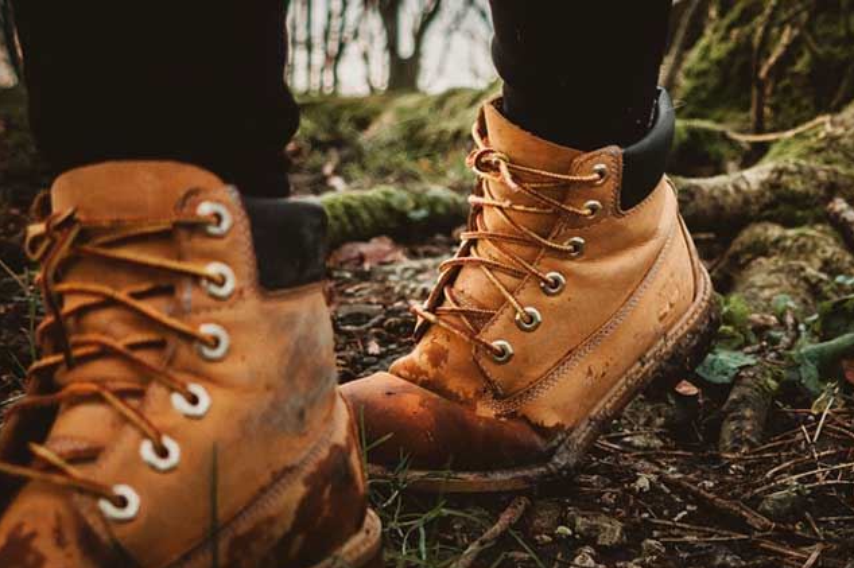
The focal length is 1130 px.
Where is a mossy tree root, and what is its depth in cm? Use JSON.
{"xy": [392, 213], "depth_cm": 130.5}
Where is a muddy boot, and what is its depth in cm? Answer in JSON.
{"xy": [540, 312], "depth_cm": 67.8}
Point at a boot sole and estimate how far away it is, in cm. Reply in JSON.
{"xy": [601, 415], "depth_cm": 71.0}
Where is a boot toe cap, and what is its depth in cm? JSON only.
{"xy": [435, 428], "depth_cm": 67.1}
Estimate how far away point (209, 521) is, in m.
0.522
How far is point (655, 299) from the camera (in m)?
0.722
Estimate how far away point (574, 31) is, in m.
0.631
